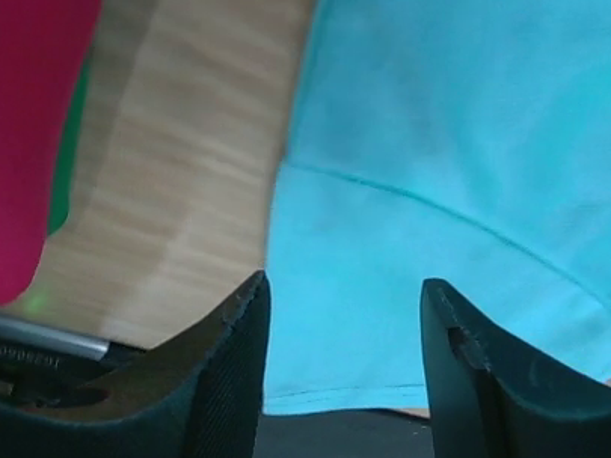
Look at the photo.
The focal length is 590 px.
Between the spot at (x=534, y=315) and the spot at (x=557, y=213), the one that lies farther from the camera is the spot at (x=534, y=315).
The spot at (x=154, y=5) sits 14.8 cm from the camera.
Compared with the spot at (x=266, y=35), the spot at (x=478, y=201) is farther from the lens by 3.4 cm.
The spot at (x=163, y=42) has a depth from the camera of 15.5 cm.
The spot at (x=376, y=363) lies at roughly 25.1 cm from the camera.
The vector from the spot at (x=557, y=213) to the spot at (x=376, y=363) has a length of 10.1 cm.
